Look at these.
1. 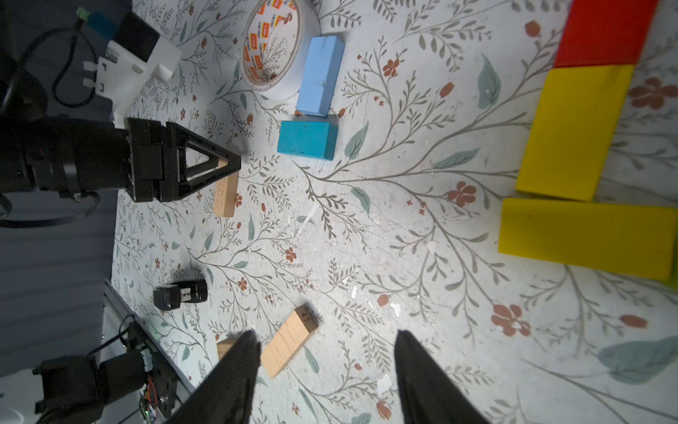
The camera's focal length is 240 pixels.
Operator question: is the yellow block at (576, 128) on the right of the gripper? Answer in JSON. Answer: {"estimate": true}
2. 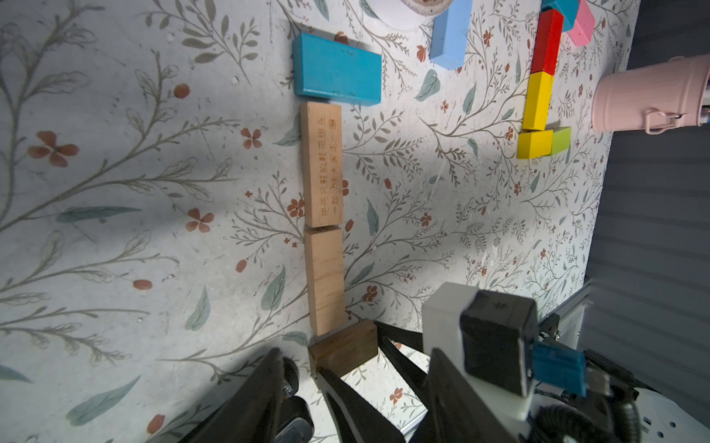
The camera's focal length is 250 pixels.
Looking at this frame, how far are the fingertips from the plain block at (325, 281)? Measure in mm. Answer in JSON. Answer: {"estimate_mm": 87}
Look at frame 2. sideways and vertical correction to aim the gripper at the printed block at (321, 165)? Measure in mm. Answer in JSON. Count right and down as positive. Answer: {"right_mm": -21, "down_mm": -45}
